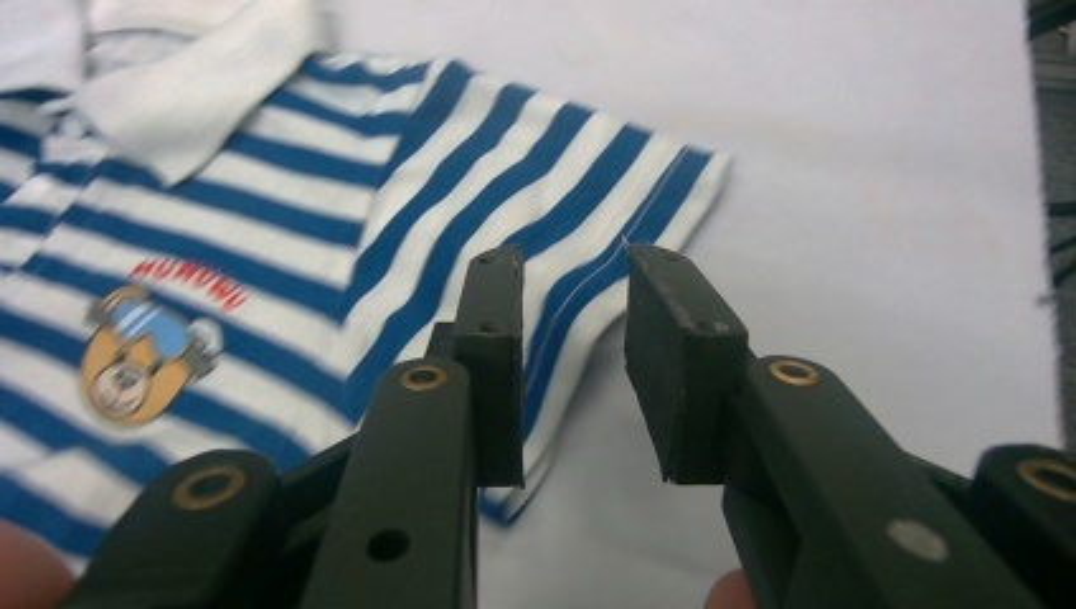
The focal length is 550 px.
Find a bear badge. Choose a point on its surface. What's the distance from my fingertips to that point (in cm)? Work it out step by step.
Where the fingertips would meet: at (580, 336), depth ~ 11.2 cm
Bear badge: at (133, 356), depth ~ 14.7 cm
Forward = object depth - fingertip depth = 14.7 - 11.2 = 3.5 cm
Right of the fingertips ~ -11.7 cm
Down from the fingertips ~ 0.7 cm
Straight-line distance = sqrt(forward**2 + right**2 + down**2) = sqrt(3.5**2 + (-11.7)**2 + 0.7**2) = 12.2 cm
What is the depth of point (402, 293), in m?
0.146
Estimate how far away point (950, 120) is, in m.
0.147
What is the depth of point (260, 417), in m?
0.135
